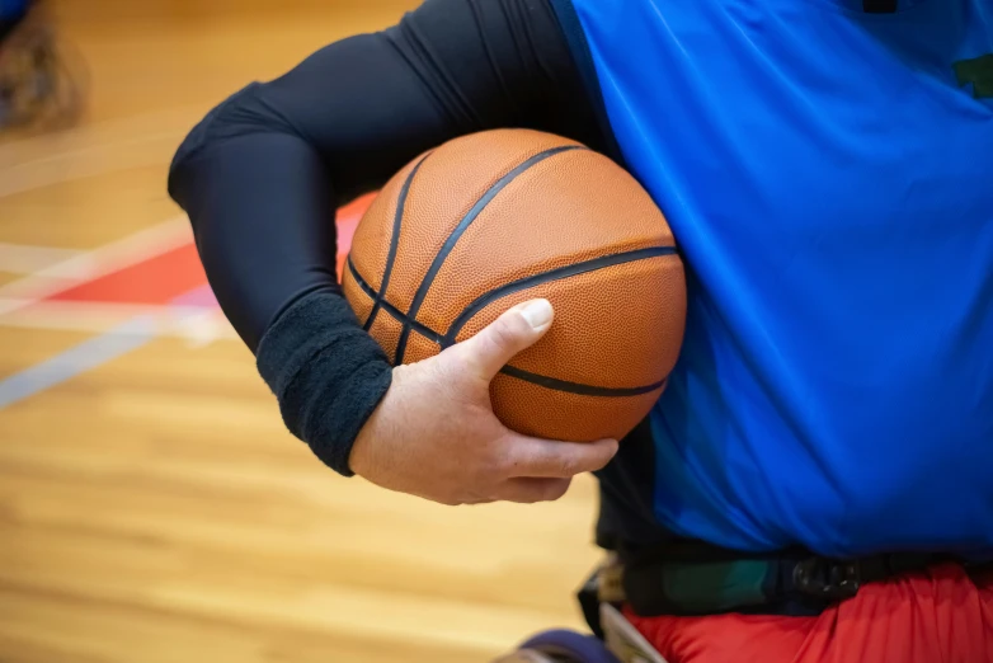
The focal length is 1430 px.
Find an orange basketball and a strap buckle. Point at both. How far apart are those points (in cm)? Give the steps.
Orange basketball: pixel (523, 254), depth: about 97.3 cm
Strap buckle: pixel (827, 578), depth: about 104.9 cm
Offset in the image plane: about 32.3 cm
Depth offset = 104.9 - 97.3 = 7.6 cm
Total distance = sqrt(offset in the image plane^2 + depth offset^2) = sqrt(32.3^2 + 7.6^2) = 33.2 cm
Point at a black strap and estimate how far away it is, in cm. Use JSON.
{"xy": [752, 579], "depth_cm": 106.8}
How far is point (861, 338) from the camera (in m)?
0.99
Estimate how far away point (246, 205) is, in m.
1.03
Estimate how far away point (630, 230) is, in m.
0.99
